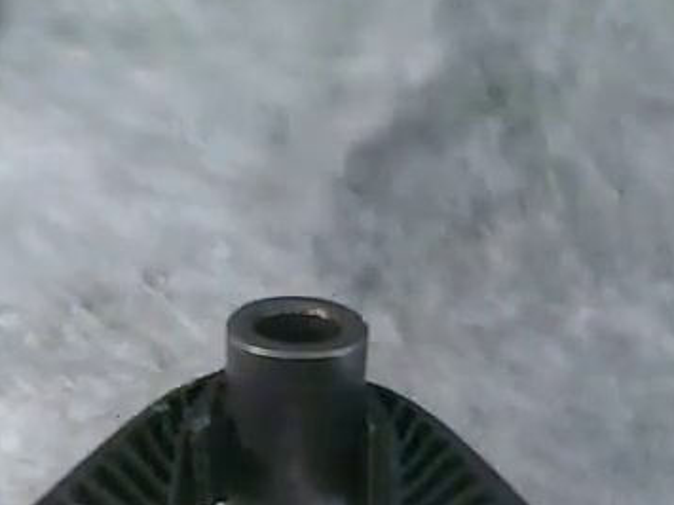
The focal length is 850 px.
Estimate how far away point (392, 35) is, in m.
0.144
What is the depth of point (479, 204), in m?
0.150
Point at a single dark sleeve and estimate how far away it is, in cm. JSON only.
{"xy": [295, 428], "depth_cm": 11.1}
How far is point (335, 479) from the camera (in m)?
0.115
